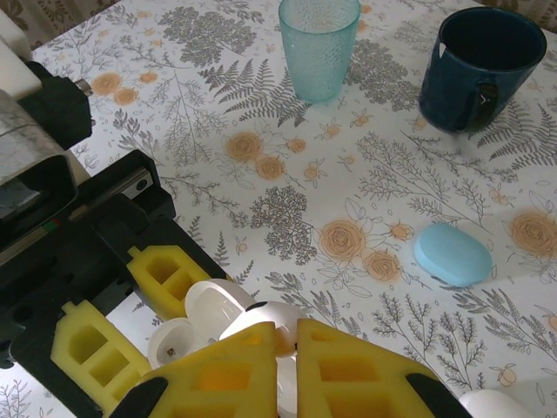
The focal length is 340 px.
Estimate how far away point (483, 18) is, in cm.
32.3
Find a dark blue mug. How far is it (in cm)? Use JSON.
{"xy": [488, 50], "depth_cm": 33.4}
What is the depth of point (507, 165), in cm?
33.6
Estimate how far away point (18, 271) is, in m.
0.118
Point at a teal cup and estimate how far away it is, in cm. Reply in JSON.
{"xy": [314, 70], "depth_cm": 33.9}
